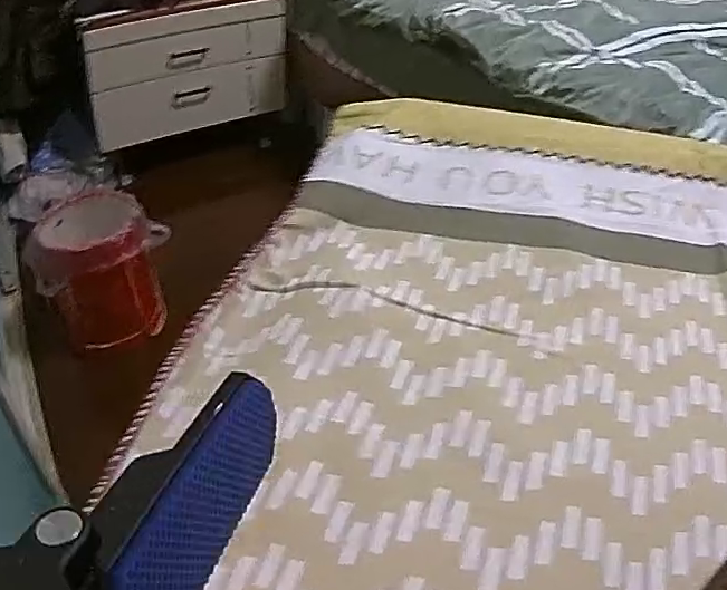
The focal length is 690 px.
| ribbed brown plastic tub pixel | Not in frame |
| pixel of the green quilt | (663, 29) |
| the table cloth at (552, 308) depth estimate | 0.29 metres |
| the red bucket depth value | 1.27 metres |
